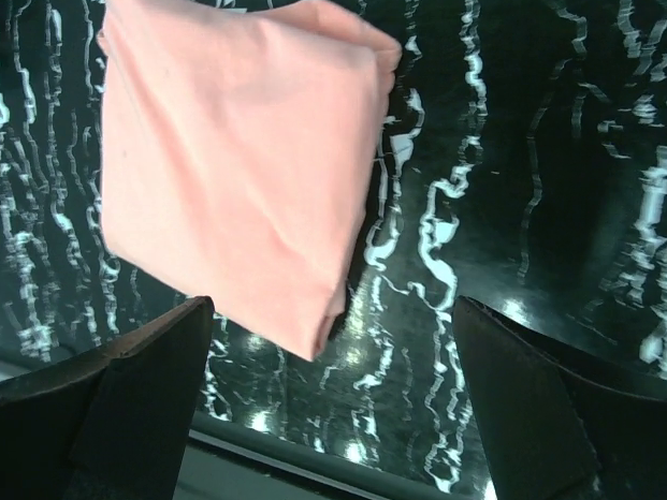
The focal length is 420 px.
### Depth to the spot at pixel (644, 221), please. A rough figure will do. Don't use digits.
two hundred thirty millimetres

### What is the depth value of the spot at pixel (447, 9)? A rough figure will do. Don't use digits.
two hundred fifty millimetres

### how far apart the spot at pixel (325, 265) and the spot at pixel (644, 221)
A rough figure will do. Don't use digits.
one hundred eighty-seven millimetres

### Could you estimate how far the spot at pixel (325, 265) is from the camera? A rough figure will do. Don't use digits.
two hundred eighty-one millimetres

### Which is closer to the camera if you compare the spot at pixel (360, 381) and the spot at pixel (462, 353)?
the spot at pixel (462, 353)

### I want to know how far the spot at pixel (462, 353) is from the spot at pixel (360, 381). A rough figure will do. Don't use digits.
two hundred millimetres

